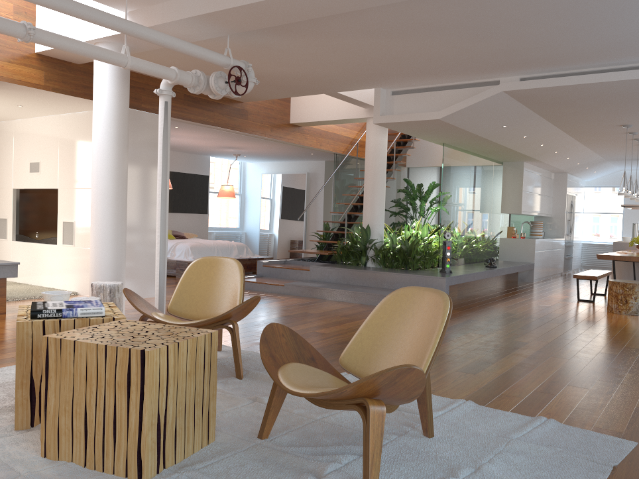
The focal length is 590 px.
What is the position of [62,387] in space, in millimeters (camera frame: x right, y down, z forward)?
(-1057, 608, 2430)

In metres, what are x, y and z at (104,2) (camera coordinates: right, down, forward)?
(-1.80, -1.99, 4.95)

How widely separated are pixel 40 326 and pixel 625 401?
3335 mm

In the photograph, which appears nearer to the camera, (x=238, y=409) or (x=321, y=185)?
(x=238, y=409)

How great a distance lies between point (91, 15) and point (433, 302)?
3133mm

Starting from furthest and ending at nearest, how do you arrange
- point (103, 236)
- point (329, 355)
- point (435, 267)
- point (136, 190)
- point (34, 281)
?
point (435, 267)
point (34, 281)
point (136, 190)
point (103, 236)
point (329, 355)

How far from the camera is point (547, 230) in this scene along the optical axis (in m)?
13.2

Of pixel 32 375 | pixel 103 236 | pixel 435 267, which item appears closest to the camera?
pixel 32 375

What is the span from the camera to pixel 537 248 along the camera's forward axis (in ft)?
36.3

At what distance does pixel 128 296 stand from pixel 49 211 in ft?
15.1

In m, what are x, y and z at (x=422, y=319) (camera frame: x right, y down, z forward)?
(0.47, 0.37, 2.70)

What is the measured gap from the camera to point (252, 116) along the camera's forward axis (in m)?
8.73

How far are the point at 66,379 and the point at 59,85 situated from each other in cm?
468

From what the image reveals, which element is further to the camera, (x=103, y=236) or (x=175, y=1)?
(x=103, y=236)

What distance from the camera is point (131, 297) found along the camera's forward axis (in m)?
3.91

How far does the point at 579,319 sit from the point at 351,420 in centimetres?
460

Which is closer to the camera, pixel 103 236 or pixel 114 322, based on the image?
pixel 114 322

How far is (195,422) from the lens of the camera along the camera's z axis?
2.57 meters

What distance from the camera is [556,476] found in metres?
2.45

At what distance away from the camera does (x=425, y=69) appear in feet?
20.9

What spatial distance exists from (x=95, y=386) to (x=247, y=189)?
12083 millimetres

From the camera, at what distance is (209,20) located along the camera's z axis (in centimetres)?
479

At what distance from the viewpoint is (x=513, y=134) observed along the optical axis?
8407 millimetres
